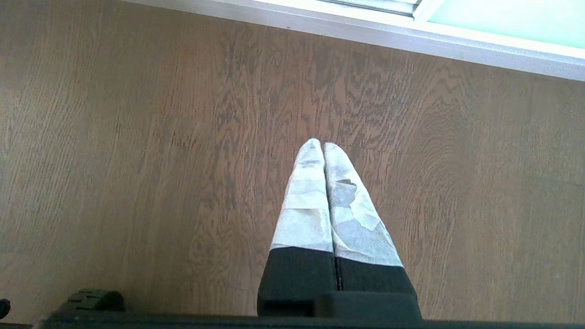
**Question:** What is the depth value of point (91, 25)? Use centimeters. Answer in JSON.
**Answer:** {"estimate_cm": 61.9}

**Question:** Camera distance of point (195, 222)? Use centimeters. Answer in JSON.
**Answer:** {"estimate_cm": 60.9}

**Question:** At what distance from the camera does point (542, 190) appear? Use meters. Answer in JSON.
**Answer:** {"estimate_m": 0.645}

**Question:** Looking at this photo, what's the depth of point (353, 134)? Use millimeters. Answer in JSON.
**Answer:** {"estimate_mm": 629}

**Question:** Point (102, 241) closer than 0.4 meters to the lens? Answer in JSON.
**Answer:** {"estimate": false}

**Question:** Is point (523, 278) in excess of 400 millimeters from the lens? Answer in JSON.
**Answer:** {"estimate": true}

